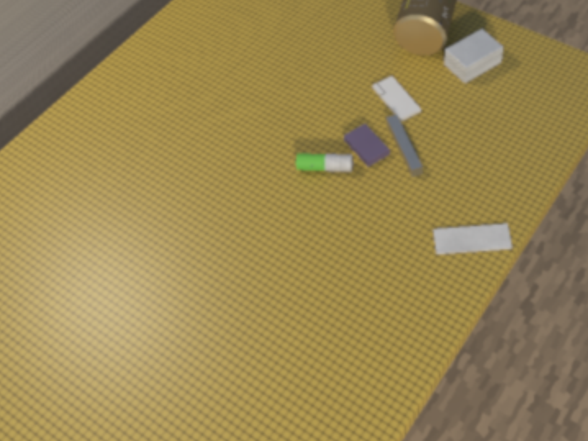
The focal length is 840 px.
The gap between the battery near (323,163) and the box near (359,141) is 1.0 cm.
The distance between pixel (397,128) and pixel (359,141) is 5.2 cm.
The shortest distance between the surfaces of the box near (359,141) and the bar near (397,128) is 1.3 cm.
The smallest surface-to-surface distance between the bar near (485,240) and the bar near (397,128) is 8.3 cm.
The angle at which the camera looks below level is 56°.
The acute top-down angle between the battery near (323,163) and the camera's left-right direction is 7°.
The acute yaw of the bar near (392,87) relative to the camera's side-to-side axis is 62°.
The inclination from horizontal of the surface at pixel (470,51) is 1°.
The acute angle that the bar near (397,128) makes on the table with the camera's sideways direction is 74°.
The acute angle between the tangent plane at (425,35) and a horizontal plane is 90°.
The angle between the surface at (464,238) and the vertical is 90°.
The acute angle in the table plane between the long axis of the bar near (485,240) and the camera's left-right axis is 1°.
